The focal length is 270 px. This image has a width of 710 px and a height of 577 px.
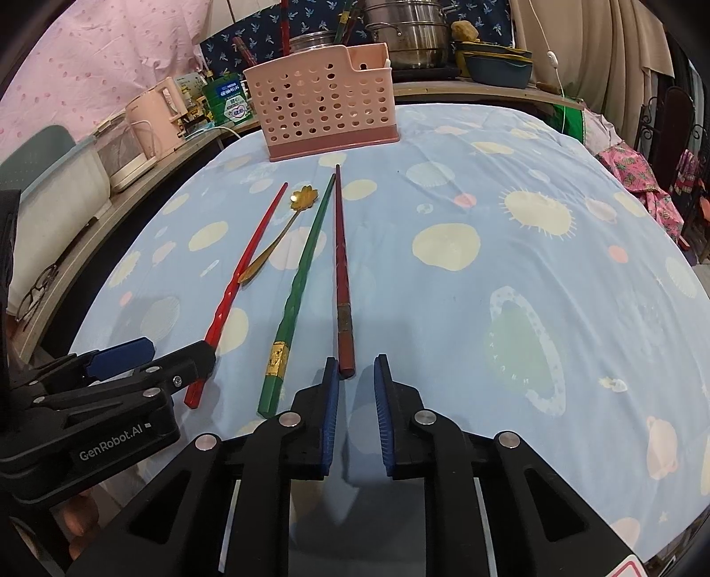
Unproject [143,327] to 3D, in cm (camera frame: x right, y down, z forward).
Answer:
(-17.8, 2.4, 17.8)

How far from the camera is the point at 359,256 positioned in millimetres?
179

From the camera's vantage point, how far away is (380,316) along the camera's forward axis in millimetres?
146

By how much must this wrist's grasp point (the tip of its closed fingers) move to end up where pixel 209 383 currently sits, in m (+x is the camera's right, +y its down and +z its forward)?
(-0.085, 0.012, 0.007)

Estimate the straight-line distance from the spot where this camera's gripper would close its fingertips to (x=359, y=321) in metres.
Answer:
0.030

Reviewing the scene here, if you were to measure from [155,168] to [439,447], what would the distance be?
0.770 m

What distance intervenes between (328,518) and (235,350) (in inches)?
4.13

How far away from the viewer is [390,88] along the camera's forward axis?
10.63 inches

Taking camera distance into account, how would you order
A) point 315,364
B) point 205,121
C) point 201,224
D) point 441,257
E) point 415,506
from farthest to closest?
point 205,121 → point 201,224 → point 441,257 → point 315,364 → point 415,506

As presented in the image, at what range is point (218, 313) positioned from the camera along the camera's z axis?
16.6 centimetres

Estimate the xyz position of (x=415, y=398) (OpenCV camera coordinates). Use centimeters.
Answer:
(2.0, 3.3, 8.7)

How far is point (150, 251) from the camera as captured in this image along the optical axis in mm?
262

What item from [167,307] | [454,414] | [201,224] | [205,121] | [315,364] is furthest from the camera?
[205,121]

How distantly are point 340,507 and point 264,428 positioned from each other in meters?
0.052

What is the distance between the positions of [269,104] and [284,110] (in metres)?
0.023

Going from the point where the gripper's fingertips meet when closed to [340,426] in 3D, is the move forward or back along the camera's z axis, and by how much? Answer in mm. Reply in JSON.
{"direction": "back", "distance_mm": 19}

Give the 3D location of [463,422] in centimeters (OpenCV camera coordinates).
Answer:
(4.5, 5.3, 10.2)

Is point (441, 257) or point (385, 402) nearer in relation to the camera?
point (385, 402)

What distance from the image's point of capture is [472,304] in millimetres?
139

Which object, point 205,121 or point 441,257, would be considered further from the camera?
point 205,121

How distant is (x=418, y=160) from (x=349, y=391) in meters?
0.243

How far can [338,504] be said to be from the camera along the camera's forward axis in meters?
0.087

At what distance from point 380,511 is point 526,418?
0.073 m

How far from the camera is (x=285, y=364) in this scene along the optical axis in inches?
5.30

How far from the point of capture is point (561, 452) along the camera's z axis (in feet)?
0.263

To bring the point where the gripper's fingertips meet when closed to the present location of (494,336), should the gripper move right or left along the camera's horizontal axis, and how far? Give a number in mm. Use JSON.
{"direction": "right", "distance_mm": 68}

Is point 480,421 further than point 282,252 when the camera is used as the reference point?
No
